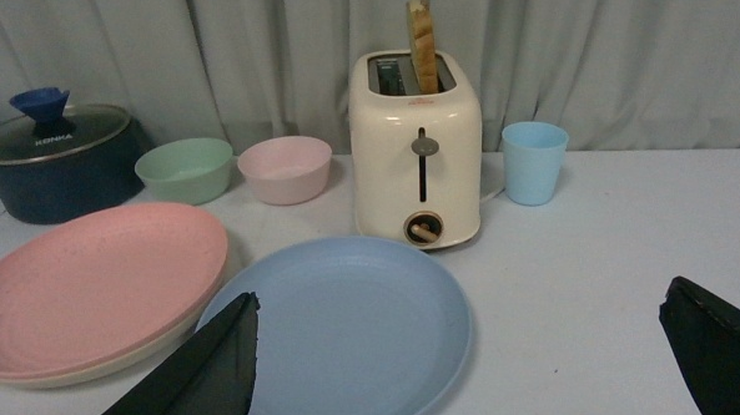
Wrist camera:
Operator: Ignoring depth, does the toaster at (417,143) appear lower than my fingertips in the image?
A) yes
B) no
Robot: B
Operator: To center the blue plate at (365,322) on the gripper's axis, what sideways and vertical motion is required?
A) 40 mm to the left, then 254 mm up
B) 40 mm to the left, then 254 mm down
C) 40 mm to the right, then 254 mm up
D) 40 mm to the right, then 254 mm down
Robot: B
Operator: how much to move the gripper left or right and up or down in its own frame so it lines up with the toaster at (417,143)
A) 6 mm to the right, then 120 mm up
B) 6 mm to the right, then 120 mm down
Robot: B
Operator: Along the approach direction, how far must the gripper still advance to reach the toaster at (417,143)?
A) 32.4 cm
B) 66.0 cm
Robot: A
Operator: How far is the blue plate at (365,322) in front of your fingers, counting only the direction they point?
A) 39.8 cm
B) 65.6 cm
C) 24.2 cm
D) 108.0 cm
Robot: C
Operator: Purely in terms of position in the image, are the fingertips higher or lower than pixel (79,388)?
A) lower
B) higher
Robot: B
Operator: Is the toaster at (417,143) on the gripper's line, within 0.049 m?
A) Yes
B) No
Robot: B
